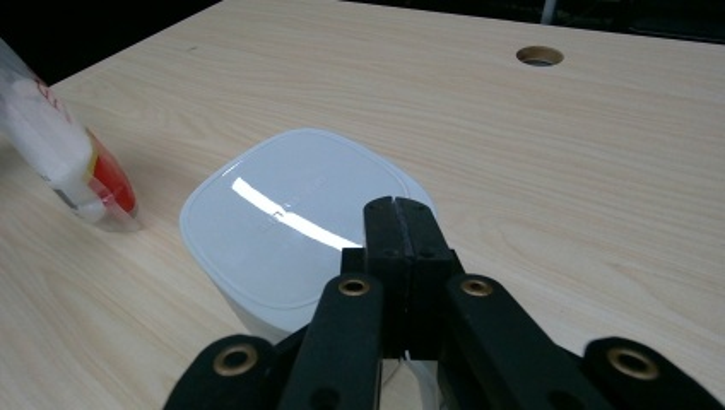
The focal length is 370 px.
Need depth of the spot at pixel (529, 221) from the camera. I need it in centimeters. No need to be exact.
About 26cm.
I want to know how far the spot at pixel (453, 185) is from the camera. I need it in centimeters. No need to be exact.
About 29cm.
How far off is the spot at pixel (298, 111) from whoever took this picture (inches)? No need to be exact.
About 15in.
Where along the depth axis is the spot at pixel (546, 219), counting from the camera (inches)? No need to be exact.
About 10in.
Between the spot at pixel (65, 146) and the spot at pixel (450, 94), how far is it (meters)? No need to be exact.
About 0.32m.
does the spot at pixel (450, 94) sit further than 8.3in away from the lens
Yep.
